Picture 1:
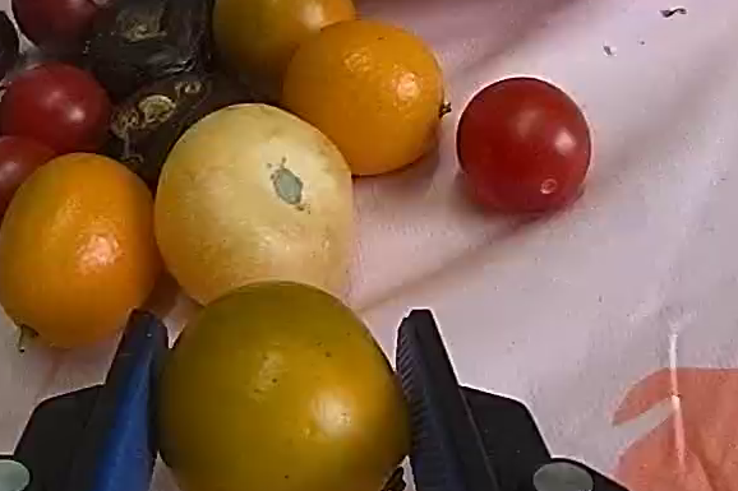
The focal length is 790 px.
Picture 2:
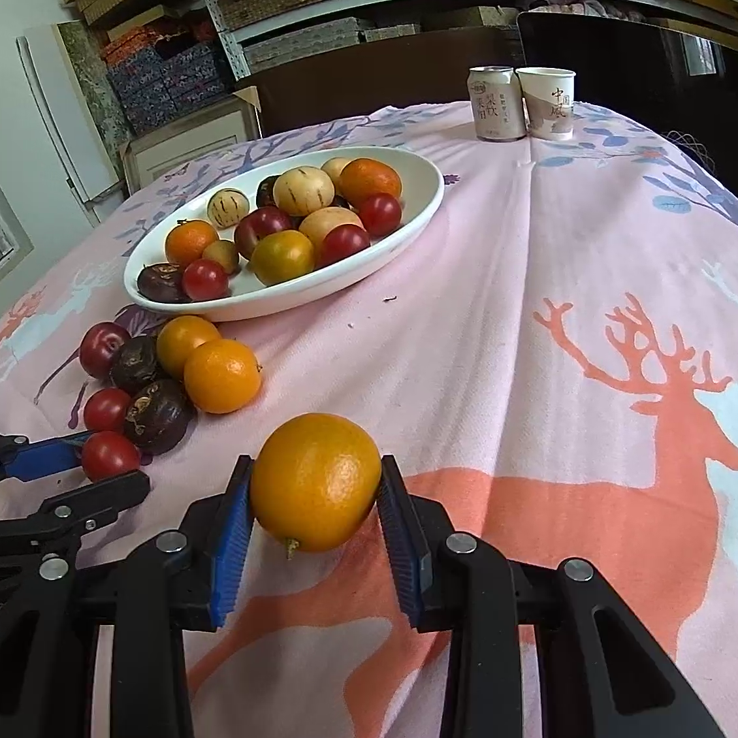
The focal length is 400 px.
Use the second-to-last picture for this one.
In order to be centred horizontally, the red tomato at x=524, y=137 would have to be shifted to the left.
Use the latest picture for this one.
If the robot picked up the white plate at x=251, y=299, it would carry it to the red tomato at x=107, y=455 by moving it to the left in the frame.
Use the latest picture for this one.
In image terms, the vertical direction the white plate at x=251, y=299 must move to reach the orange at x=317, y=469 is down.
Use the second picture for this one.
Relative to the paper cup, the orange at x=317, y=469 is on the left in the image.
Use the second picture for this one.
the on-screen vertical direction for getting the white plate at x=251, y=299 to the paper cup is up
